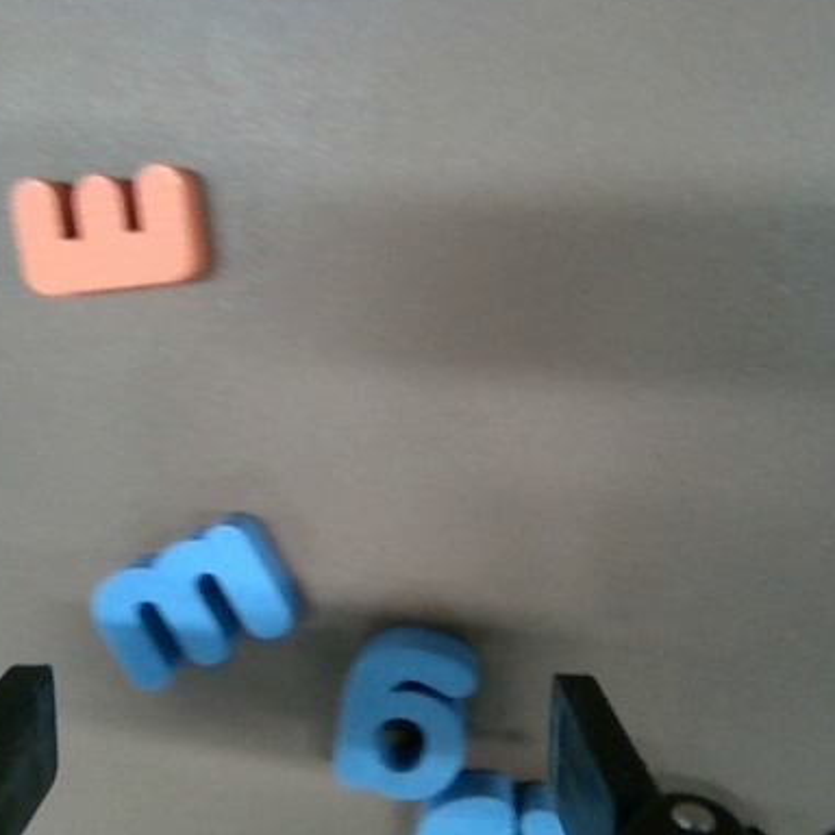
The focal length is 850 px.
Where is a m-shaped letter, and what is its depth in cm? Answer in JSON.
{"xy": [190, 596], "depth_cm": 15.9}
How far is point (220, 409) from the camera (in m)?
0.158
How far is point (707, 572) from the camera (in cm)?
15.2
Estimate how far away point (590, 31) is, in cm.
13.6
